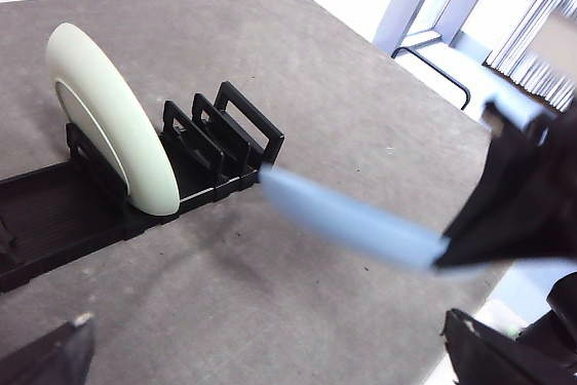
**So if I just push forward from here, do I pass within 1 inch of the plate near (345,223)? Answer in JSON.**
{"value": false}

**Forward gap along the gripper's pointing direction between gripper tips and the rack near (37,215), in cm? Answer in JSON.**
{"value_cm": 34.4}

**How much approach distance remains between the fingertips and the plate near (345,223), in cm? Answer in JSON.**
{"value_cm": 23.1}

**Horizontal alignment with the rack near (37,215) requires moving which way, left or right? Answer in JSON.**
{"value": "left"}

